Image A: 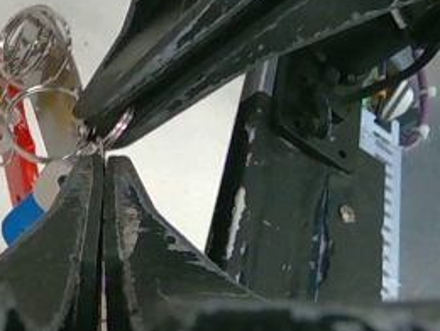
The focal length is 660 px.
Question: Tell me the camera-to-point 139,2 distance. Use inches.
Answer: roughly 6.7 inches

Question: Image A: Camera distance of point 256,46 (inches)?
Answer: roughly 5.8 inches

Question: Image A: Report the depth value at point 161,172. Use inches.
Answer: roughly 14.3 inches

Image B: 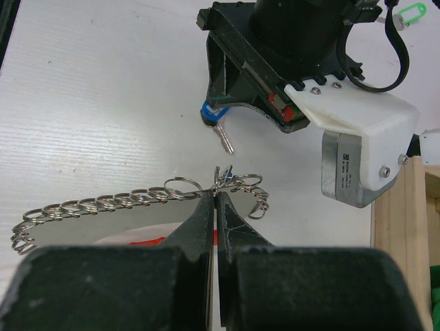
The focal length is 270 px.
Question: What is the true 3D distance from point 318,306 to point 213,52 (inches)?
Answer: roughly 8.2 inches

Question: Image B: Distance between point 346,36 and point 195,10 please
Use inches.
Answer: roughly 8.0 inches

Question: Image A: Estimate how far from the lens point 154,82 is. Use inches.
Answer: roughly 5.9 inches

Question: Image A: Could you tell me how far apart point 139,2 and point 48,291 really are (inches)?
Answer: roughly 4.3 inches

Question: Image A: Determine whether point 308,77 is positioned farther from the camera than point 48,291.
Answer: yes

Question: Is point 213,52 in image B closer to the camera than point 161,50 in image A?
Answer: no

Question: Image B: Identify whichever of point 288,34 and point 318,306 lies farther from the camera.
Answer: point 288,34

